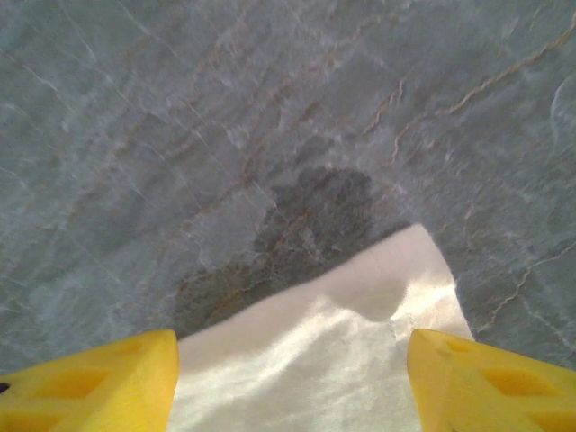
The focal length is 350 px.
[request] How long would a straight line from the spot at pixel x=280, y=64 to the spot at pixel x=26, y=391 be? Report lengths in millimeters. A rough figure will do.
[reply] Around 97 mm.
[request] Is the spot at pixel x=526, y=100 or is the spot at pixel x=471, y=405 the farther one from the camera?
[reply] The spot at pixel x=526, y=100.
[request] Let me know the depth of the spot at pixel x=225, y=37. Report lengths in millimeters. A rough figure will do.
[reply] Around 105 mm.
